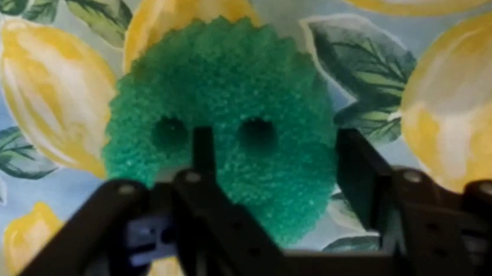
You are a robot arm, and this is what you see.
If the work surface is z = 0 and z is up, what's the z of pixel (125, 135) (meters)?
0.042
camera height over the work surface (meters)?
0.186
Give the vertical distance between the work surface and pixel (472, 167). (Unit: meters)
0.000
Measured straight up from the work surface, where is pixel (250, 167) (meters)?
0.041
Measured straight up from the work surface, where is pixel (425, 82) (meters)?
0.000
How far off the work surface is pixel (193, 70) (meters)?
0.042
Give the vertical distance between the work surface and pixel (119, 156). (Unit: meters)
0.042
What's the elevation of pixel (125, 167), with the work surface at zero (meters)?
0.042
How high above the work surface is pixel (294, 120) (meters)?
0.040
